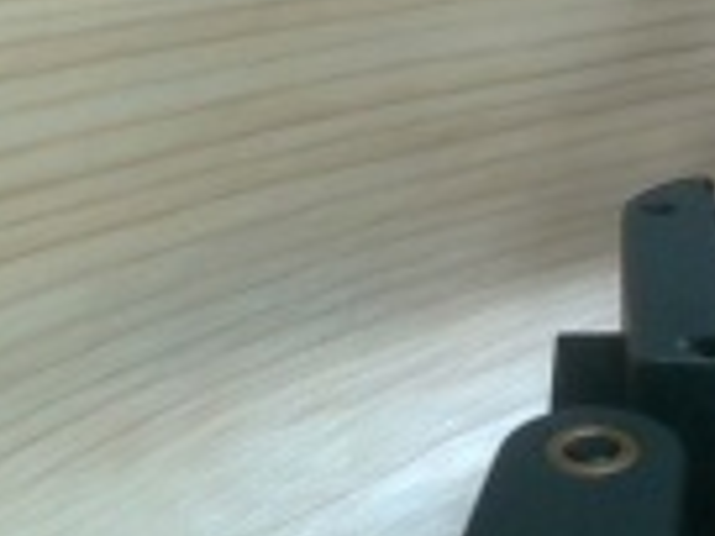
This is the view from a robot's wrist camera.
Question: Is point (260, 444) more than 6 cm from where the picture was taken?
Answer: yep

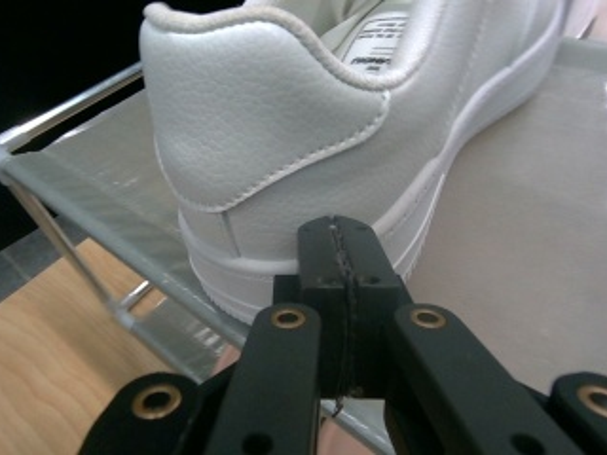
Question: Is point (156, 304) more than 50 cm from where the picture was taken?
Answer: nope

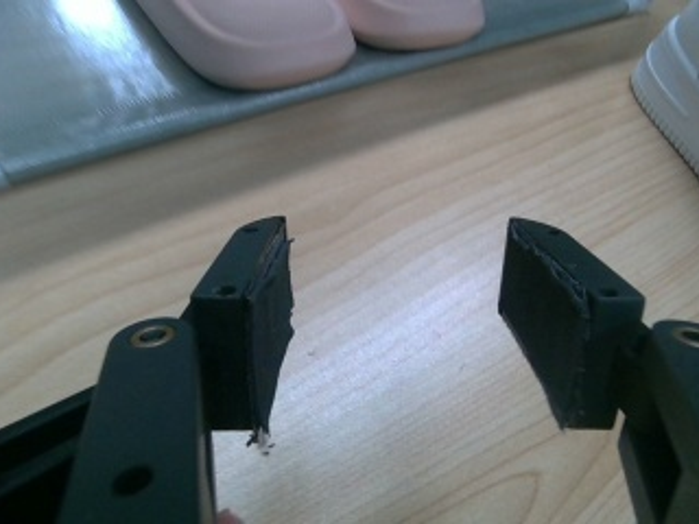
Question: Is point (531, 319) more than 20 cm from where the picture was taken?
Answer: nope

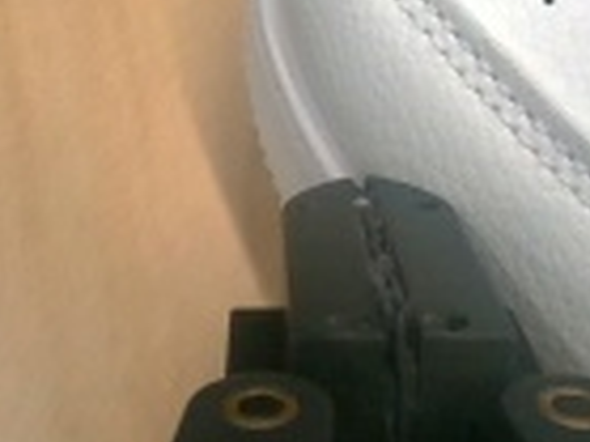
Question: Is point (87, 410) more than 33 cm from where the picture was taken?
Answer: nope

